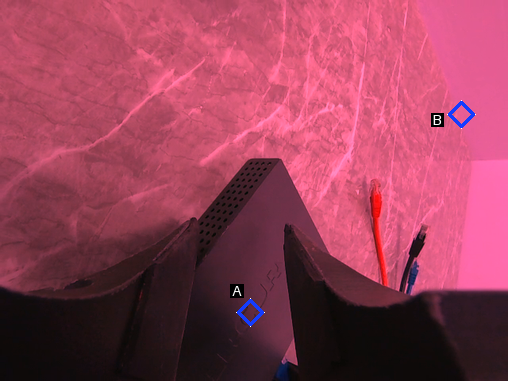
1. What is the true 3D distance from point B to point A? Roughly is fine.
~677 mm
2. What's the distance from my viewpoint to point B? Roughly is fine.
~637 mm
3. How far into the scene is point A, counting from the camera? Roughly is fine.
~171 mm
